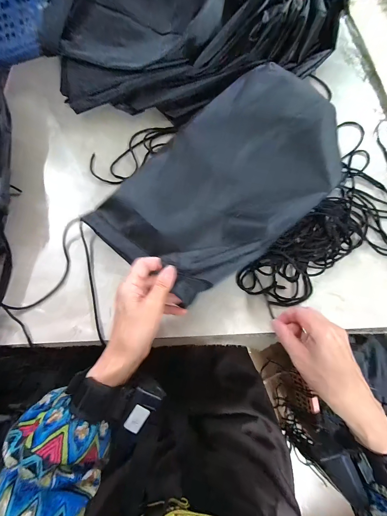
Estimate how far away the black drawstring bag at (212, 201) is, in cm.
34.5
